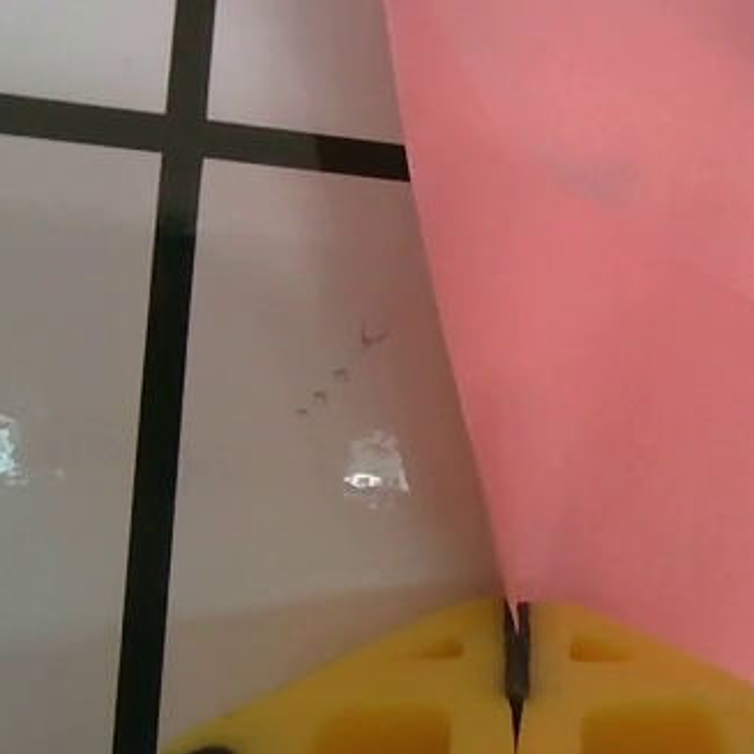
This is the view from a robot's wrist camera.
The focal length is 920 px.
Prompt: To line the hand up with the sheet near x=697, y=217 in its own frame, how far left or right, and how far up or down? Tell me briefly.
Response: Go 2.0 cm right and 3.7 cm up.

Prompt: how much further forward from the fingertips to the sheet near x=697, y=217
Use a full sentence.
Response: Along where the gripper points, the separation between its tips and the sheet near x=697, y=217 is 2.8 cm.

